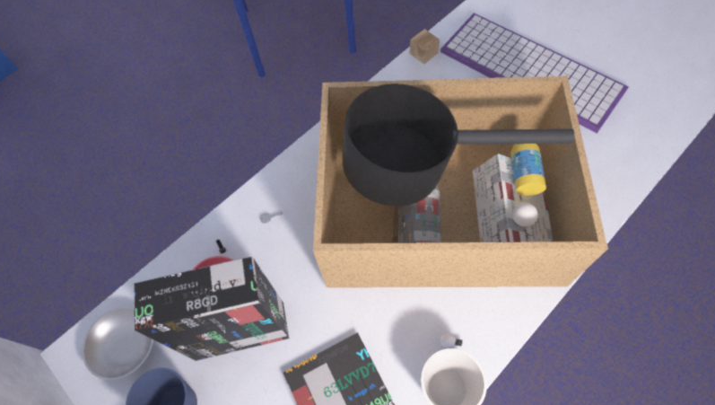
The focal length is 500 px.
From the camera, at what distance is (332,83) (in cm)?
82.5

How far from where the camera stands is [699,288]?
151.0 centimetres

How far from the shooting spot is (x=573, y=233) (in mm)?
764

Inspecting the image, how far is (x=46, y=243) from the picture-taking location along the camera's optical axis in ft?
5.565

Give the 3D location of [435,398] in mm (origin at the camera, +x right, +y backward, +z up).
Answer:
(118, -752, -295)

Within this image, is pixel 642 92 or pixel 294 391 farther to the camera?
pixel 642 92

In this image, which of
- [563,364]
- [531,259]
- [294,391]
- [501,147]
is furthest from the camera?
[563,364]

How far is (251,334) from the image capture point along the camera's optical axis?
735 millimetres

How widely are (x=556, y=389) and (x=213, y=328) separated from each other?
1.113 meters

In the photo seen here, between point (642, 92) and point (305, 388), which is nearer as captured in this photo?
point (305, 388)

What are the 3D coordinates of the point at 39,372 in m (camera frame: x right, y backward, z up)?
(-0.490, -0.766, -0.262)

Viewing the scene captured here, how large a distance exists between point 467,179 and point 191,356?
562 mm

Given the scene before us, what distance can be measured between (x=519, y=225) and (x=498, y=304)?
0.139 metres

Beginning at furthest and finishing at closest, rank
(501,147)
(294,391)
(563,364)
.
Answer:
(563,364) → (501,147) → (294,391)

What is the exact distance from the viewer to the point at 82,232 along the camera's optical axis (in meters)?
1.709

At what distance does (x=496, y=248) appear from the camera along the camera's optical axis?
0.679 m

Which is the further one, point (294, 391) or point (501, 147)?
point (501, 147)

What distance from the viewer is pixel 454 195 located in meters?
0.906

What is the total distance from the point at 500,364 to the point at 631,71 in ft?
2.182

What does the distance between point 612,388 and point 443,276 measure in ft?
3.075

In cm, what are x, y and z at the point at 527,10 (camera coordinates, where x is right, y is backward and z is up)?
(37.9, -111.0, 42.9)

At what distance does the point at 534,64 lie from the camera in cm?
101.7

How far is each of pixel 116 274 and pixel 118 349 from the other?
91.6 centimetres
